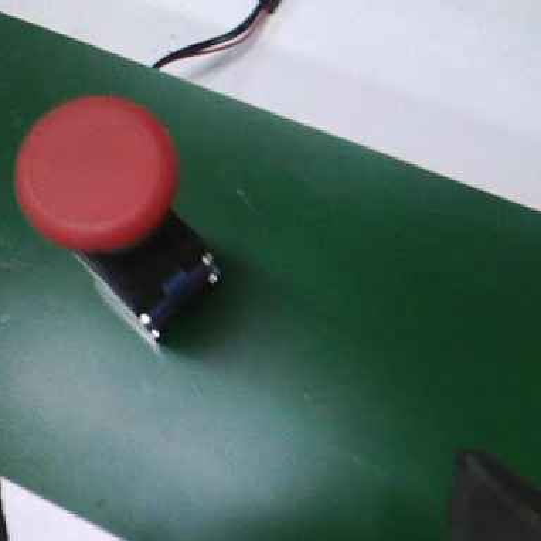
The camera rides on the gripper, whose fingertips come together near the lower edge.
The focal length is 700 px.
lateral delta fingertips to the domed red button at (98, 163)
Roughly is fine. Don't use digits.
three centimetres left
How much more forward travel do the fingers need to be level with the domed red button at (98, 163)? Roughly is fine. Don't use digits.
five centimetres
